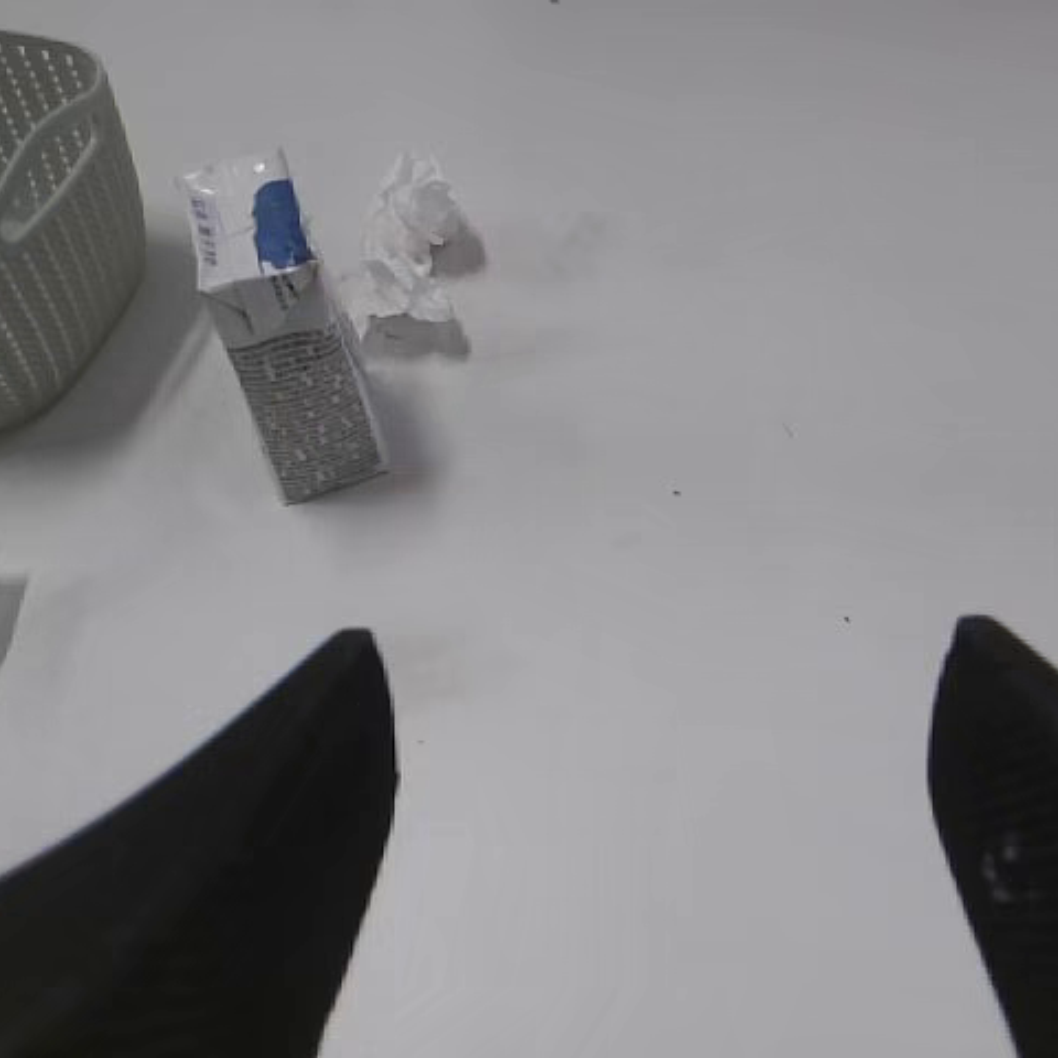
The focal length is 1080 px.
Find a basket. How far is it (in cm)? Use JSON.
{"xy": [56, 203], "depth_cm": 37.4}
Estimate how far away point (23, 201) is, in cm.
38.0
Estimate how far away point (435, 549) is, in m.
0.38
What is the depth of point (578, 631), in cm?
35.8
